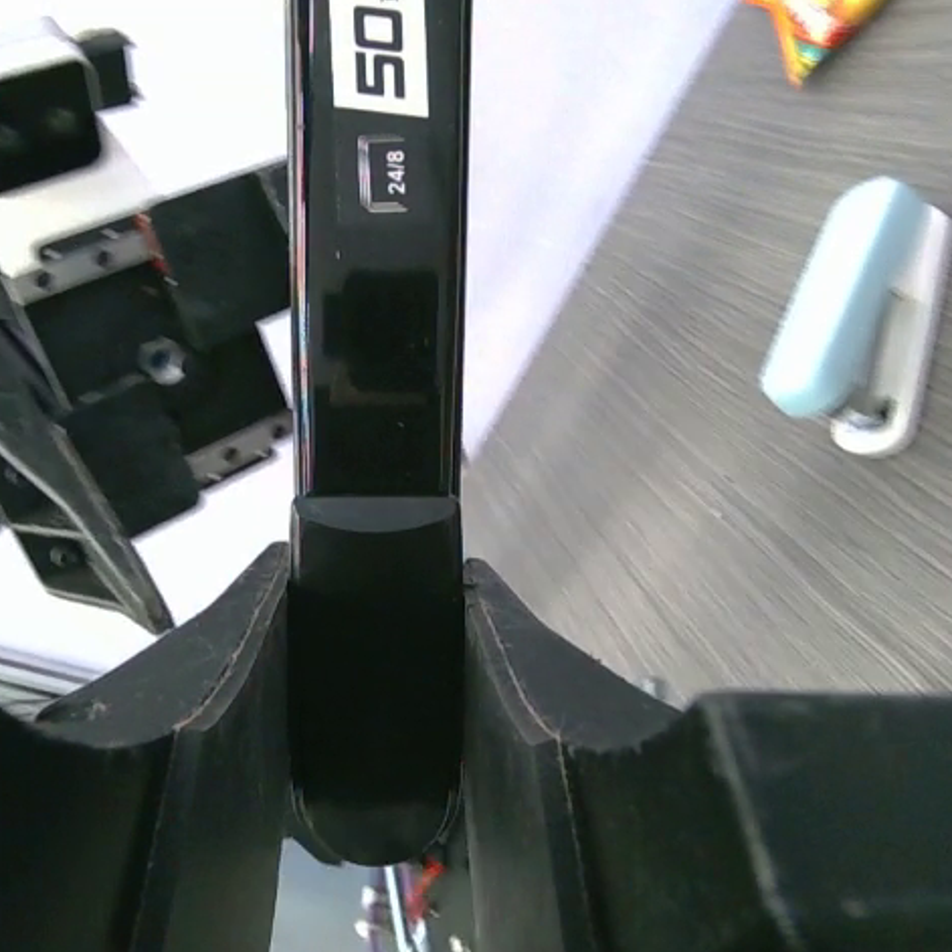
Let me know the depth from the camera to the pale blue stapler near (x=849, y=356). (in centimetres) About 28.5 cm.
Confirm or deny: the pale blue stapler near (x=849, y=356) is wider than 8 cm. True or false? False.
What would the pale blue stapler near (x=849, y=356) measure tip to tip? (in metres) About 0.092 m.
